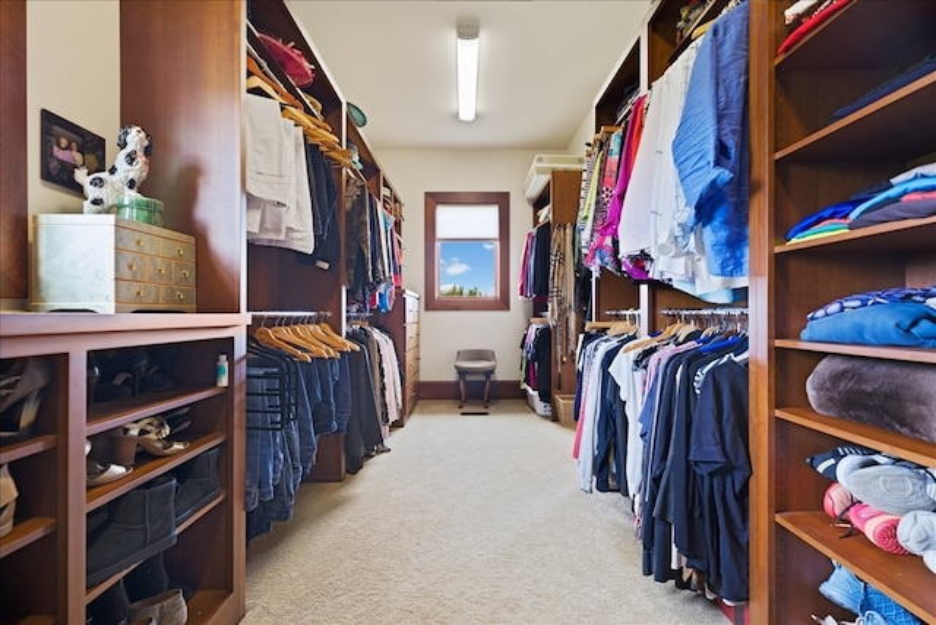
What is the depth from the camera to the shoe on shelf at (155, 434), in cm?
125.4
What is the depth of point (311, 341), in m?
2.19
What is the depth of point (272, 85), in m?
1.93
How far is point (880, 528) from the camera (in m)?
1.04
